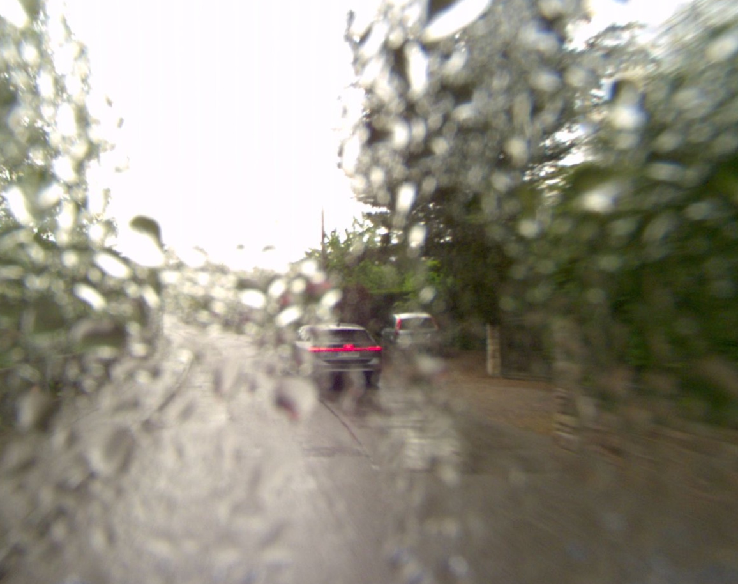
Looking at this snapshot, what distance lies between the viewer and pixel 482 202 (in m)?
15.8

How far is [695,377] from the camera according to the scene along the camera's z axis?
17.2ft

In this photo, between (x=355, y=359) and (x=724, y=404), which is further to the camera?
(x=355, y=359)

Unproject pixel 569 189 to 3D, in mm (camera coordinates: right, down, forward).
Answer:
(3061, -1624, 10547)

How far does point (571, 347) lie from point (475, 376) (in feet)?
32.9

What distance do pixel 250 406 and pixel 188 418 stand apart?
195 cm

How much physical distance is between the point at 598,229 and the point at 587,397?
1.96 meters

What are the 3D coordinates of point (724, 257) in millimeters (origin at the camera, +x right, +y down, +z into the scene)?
(2347, -212, 4673)

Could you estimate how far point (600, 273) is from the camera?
6.28m

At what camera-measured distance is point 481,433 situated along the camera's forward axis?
29.9 feet

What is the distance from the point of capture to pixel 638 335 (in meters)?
5.84

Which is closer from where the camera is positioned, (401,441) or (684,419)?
(684,419)

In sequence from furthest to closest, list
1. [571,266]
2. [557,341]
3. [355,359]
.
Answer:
1. [355,359]
2. [557,341]
3. [571,266]

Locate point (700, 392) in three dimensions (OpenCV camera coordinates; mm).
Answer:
(2533, 825, 5295)

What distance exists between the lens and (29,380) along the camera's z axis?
7946mm

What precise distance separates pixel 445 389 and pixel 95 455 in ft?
31.7

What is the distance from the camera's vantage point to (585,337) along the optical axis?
6801mm

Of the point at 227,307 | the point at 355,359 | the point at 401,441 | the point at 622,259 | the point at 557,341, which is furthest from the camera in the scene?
the point at 227,307

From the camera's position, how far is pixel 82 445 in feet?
22.6

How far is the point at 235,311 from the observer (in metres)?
54.2

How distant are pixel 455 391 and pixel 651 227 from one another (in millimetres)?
9256

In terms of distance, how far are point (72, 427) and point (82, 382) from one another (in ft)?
9.97

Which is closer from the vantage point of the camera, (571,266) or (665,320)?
(665,320)
